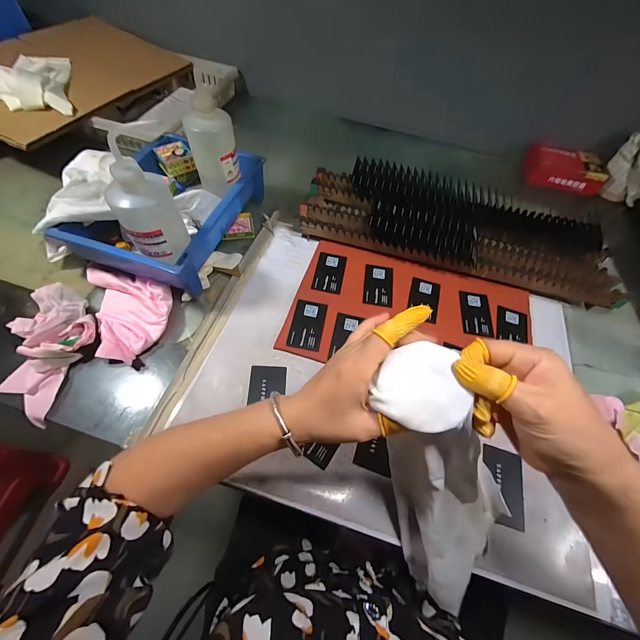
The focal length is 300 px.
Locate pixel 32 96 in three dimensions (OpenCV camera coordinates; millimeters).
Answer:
(-555, -432, 580)

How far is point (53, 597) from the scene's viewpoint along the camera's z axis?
178 mm

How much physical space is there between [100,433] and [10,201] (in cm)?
52.6

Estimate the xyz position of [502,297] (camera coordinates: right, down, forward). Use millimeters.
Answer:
(322, -40, 530)

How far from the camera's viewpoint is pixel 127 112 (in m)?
0.765

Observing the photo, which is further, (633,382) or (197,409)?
(633,382)

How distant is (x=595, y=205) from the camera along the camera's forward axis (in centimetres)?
76.2

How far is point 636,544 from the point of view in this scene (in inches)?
7.29

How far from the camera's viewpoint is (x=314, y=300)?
1.630ft

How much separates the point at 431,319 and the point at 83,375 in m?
0.519

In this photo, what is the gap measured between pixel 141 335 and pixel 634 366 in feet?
2.558

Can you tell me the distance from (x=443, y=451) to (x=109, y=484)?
28.6cm

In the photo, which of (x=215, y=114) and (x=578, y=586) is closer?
(x=578, y=586)

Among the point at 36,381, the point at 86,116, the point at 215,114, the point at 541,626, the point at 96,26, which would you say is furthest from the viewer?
the point at 541,626

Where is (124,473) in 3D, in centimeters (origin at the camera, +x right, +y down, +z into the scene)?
(-16.6, 13.0, 25.5)

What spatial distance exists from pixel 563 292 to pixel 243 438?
1.878ft

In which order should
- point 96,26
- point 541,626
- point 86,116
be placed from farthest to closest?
point 541,626 > point 96,26 > point 86,116

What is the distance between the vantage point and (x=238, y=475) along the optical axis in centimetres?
35.6

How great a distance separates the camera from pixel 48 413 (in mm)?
387

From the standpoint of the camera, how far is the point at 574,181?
0.728 m

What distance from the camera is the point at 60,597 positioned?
178 millimetres

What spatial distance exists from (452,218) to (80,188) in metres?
0.604
